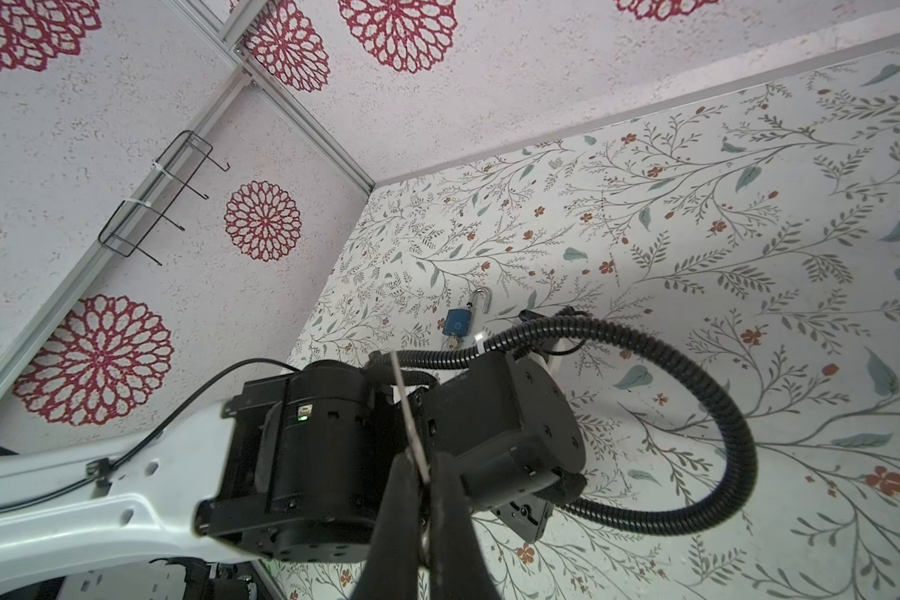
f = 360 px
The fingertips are 29.3 centimetres off the work surface.
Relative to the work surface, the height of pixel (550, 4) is 16.2 centimetres.
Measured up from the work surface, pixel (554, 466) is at 21.0 centimetres.
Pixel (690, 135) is 0.0 centimetres above the work surface.
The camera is 37.6 centimetres above the work surface.
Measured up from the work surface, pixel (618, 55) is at 6.1 centimetres.
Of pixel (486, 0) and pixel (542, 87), pixel (542, 87) is lower.
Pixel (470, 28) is 18.8 centimetres above the work surface.
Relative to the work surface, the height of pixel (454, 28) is 20.0 centimetres.
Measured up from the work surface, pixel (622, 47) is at 6.9 centimetres.
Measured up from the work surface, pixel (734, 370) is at 0.0 centimetres.
